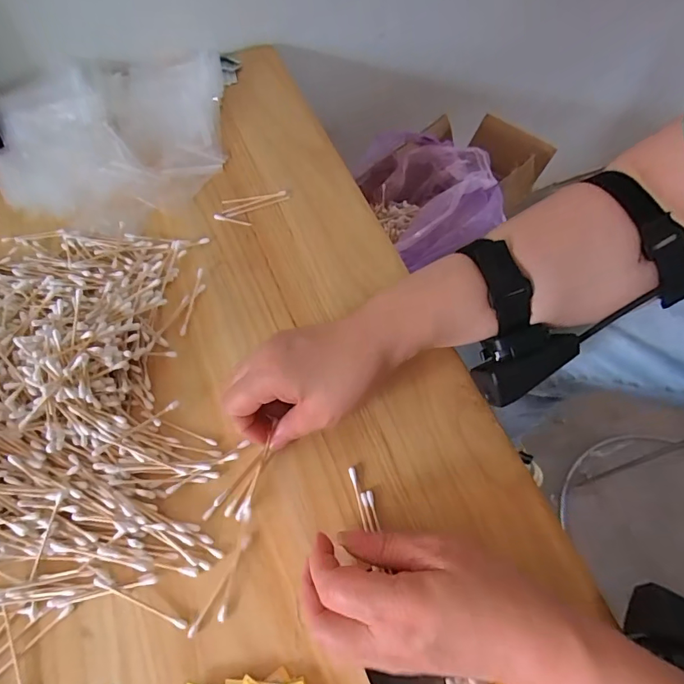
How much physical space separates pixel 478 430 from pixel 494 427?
0.040 ft

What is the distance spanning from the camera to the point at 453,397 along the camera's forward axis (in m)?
0.352

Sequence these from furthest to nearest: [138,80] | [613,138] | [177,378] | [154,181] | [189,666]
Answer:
[613,138]
[138,80]
[154,181]
[177,378]
[189,666]

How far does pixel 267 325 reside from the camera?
0.381m

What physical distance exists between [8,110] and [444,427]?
1.934ft

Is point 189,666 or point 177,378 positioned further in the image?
point 177,378

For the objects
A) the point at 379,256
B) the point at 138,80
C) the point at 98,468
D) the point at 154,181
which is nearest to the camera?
the point at 98,468

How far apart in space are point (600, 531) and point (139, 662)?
0.835 metres

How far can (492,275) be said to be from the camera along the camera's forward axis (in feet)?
1.003

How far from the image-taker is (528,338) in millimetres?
316

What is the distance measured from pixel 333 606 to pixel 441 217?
434mm

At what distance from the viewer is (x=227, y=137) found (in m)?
0.510

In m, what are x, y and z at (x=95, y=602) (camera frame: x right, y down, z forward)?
(-0.169, 0.178, 0.283)

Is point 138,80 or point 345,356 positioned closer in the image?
point 345,356

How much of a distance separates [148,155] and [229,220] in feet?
0.449

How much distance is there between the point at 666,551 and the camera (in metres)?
0.815

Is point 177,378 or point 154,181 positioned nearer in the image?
point 177,378

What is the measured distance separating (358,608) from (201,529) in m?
0.133

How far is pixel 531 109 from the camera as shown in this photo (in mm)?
901

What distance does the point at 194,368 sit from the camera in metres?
0.363

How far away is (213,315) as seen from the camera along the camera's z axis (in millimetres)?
392

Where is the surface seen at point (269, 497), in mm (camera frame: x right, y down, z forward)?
(-55, 115, 317)

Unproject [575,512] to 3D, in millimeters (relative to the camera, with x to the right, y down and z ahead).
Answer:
(425, 314, 846)
